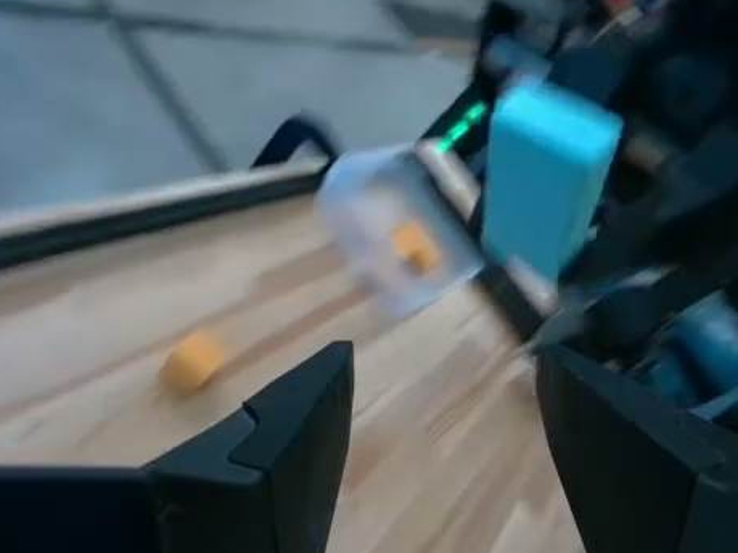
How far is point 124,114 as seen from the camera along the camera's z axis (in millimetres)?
1717

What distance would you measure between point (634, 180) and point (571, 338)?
1.758 ft

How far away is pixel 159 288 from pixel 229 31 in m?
2.250

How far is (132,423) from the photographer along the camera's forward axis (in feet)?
1.208

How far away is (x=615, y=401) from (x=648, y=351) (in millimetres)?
616

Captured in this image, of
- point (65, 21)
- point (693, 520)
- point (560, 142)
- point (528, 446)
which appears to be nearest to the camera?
point (693, 520)

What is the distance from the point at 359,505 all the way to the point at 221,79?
2.027m

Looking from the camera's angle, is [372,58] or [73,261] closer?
[73,261]

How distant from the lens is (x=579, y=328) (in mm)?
708

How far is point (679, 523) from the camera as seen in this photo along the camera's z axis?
2.38 inches

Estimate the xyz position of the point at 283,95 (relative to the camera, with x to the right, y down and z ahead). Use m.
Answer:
(-0.368, -0.790, 2.306)

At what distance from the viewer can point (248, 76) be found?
2241 millimetres

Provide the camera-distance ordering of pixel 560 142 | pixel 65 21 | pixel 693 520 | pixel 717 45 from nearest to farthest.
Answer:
pixel 693 520
pixel 560 142
pixel 717 45
pixel 65 21

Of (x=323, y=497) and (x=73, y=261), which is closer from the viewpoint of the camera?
(x=323, y=497)

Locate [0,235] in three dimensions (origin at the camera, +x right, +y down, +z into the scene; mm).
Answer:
(-253, -28, 376)

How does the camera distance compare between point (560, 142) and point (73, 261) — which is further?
point (73, 261)

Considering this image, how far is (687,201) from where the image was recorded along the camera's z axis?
16.9cm

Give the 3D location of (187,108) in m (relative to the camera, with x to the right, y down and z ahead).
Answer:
(-0.644, -0.599, 1.904)

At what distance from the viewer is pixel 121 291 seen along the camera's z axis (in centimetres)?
41.7

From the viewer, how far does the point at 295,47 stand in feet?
8.561

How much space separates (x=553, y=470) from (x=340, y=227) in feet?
1.245

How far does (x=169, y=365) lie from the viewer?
396mm

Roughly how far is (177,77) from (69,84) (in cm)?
40.4
